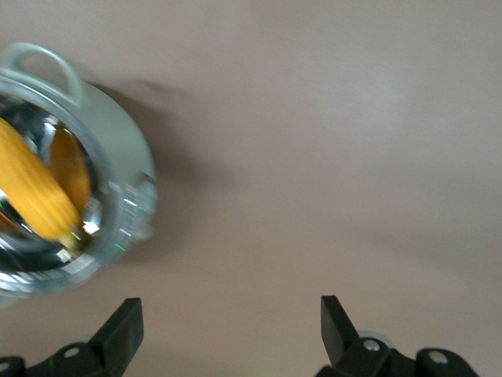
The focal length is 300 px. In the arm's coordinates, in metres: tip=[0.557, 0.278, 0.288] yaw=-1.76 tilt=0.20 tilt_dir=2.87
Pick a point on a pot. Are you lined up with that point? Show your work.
Pot: pixel (118, 149)
Spot straight below the gripper: (246, 168)
Gap right in the picture: about -0.135 m
Gap up in the picture: about 0.050 m
Picture right, in the arm's axes = (cos(yaw), sin(yaw)) = (cos(-1.76), sin(-1.76)) = (-0.188, -0.982)
Picture up, in the arm's axes = (-sin(yaw), cos(yaw)) = (0.982, -0.188)
Move = gap right * picture right + gap up * picture up = -0.135 * (-0.188, -0.982) + 0.050 * (0.982, -0.188) = (0.074, 0.123) m
Goal = tip + move = (0.557, 0.278) + (0.074, 0.123) = (0.631, 0.401) m
Length of the move = sqrt(0.074^2 + 0.123^2) = 0.144 m
Lined up (within 0.02 m)? 0.144 >= 0.02, so no
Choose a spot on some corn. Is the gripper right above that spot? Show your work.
Corn: pixel (39, 193)
Spot straight below the gripper: (246, 168)
Gap right in the picture: about -0.207 m
Gap up in the picture: about 0.012 m (measured in the arm's xy plane; from this camera angle, the point appears below the landing spot)
Picture right, in the arm's axes = (cos(yaw), sin(yaw)) = (cos(-1.76), sin(-1.76)) = (-0.188, -0.982)
Picture up, in the arm's axes = (-sin(yaw), cos(yaw)) = (0.982, -0.188)
Move = gap right * picture right + gap up * picture up = -0.207 * (-0.188, -0.982) + 0.012 * (0.982, -0.188) = (0.051, 0.201) m
Goal = tip + move = (0.557, 0.278) + (0.051, 0.201) = (0.608, 0.479) m
Length of the move = sqrt(0.051^2 + 0.201^2) = 0.207 m
Lined up (within 0.02 m)? 0.207 >= 0.02, so no
